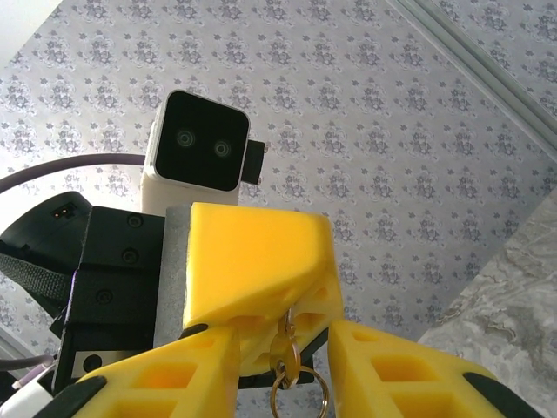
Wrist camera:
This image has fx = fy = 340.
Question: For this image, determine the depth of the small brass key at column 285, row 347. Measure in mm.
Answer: ~99 mm

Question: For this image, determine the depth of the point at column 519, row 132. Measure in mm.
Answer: ~677 mm

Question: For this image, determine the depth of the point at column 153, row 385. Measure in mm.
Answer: ~71 mm

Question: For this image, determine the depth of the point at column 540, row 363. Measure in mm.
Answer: ~404 mm

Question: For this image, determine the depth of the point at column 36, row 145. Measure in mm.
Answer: ~662 mm

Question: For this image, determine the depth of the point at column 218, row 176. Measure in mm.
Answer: ~167 mm

